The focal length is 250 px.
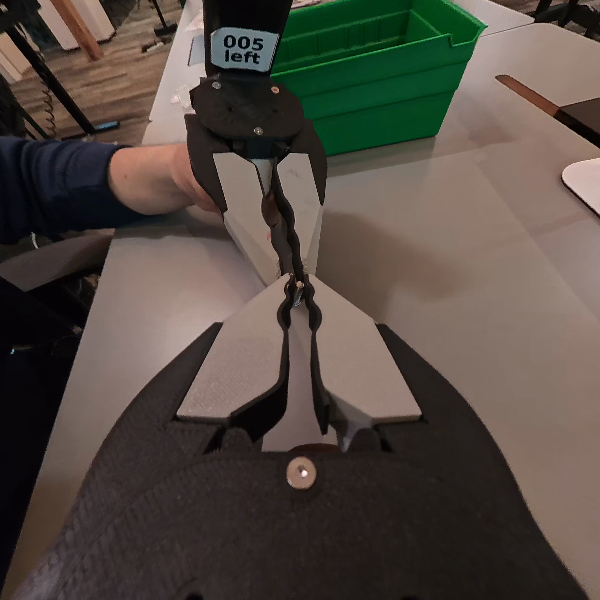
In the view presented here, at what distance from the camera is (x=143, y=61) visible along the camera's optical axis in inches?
130.99

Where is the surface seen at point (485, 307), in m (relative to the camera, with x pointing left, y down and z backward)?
(-0.153, 0.006, -0.207)

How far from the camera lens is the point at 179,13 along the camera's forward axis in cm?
405.7

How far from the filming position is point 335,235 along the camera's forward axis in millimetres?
272

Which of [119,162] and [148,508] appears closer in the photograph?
[148,508]

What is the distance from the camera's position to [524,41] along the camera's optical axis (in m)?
0.433

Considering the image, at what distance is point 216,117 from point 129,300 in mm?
204

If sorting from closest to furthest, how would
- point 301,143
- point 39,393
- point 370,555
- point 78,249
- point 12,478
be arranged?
point 370,555, point 301,143, point 12,478, point 39,393, point 78,249

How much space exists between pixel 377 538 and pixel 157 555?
35mm

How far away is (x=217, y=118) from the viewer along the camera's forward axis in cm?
16.2

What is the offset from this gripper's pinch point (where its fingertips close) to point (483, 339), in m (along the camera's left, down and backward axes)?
(-0.142, 0.045, -0.042)

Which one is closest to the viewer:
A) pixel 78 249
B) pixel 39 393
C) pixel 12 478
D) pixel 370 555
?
pixel 370 555

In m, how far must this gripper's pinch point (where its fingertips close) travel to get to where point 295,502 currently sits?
0.119

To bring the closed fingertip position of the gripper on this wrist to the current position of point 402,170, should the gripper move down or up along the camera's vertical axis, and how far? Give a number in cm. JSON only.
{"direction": "up", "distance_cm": 14.4}

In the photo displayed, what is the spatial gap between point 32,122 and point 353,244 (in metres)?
2.083

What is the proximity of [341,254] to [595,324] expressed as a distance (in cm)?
20.2

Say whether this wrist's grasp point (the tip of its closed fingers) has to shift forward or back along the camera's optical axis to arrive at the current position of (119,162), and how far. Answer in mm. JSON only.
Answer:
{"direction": "forward", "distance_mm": 121}

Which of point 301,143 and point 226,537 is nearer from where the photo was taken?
point 226,537

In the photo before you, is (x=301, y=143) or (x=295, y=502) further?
(x=301, y=143)

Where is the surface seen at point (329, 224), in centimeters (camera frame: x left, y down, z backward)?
(-3.3, -8.4, -28.2)

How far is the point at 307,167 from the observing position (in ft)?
0.570

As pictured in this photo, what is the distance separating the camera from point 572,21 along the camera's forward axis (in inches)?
78.34

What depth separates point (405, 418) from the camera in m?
0.064

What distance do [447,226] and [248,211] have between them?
209 millimetres

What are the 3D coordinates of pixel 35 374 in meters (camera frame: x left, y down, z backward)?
(0.285, 0.081, -0.271)

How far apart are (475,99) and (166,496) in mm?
536

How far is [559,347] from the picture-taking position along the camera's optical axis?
0.184m
